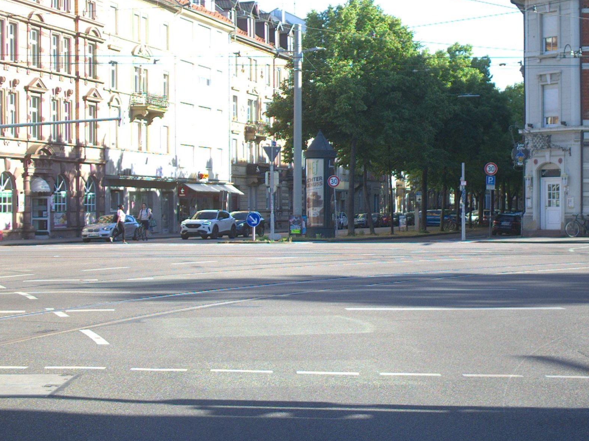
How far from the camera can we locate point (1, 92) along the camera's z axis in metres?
63.9

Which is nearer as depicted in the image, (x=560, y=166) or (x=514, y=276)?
(x=514, y=276)

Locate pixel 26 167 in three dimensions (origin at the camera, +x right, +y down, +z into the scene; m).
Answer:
(-13.80, -2.75, 66.69)

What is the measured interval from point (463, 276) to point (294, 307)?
7.18 metres

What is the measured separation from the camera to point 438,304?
18060 millimetres

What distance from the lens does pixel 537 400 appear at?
9733mm

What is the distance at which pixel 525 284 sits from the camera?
21.5 meters

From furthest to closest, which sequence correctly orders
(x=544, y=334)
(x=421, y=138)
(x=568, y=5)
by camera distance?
(x=421, y=138), (x=568, y=5), (x=544, y=334)

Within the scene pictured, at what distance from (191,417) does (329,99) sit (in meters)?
60.5

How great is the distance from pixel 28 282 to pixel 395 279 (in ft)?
20.9

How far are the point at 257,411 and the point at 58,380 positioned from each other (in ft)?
6.55

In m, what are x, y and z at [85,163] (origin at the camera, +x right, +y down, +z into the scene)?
(-11.82, -3.23, 73.30)

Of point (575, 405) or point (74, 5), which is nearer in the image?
point (575, 405)

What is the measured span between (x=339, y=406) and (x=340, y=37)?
6087cm

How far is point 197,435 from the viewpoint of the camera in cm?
811

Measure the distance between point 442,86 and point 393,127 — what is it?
4.45 meters

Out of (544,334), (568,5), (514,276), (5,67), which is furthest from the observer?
(5,67)

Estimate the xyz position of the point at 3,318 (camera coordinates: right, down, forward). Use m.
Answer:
(-3.47, 1.16, 15.42)

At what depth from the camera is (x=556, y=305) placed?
17795 mm

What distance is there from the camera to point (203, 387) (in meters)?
9.99

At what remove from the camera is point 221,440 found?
8.00 meters

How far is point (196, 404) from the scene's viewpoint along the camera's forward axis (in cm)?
917
